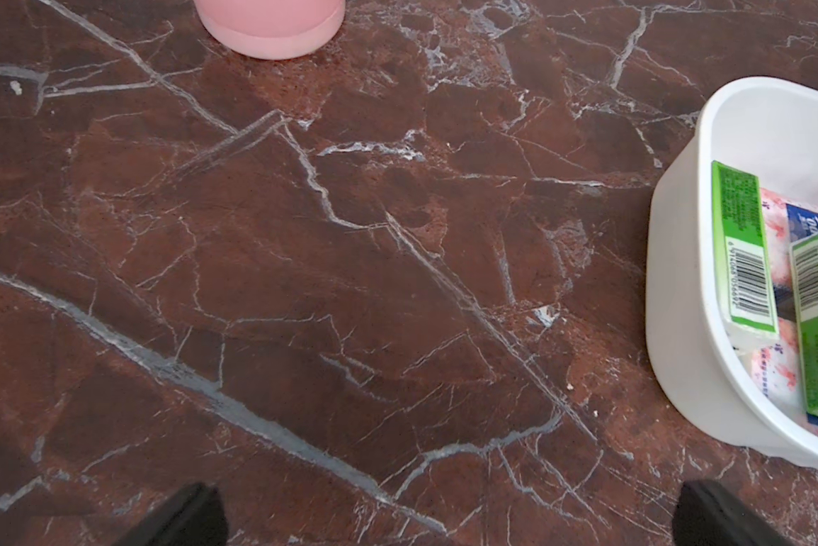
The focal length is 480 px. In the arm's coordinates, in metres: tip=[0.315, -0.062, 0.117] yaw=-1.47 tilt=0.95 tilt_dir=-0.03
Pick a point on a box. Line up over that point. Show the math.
Box: at (679, 329)
Spot straight below the gripper: (397, 500)
Error right in the image ≈ 0.110 m
Error up in the image ≈ 0.059 m
Image right, in the arm's axes = (cos(yaw), sin(yaw)) = (cos(-1.47), sin(-1.47)) = (0.101, -0.995)
Image up, in the arm's axes = (-sin(yaw), cos(yaw)) = (0.995, 0.101)
Move = error right · image right + error up · image up = 0.110 · (0.101, -0.995) + 0.059 · (0.995, 0.101) = (0.070, -0.103) m
Goal = tip + move = (0.315, -0.062) + (0.070, -0.103) = (0.385, -0.165) m
Length of the move = √(0.070² + (-0.103)²) = 0.125 m
Lined up to begin with (within 0.02 m)? 0.125 ≥ 0.02, so no
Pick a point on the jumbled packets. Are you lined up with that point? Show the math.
Jumbled packets: at (741, 254)
Spot straight below the gripper: (397, 500)
Error right in the image ≈ 0.135 m
Error up in the image ≈ 0.086 m
Image right, in the arm's axes = (cos(yaw), sin(yaw)) = (cos(-1.47), sin(-1.47)) = (0.101, -0.995)
Image up, in the arm's axes = (-sin(yaw), cos(yaw)) = (0.995, 0.101)
Move = error right · image right + error up · image up = 0.135 · (0.101, -0.995) + 0.086 · (0.995, 0.101) = (0.099, -0.126) m
Goal = tip + move = (0.315, -0.062) + (0.099, -0.126) = (0.414, -0.188) m
Length of the move = √(0.099² + (-0.126)²) = 0.160 m
Lined up (within 0.02 m)? 0.160 ≥ 0.02, so no
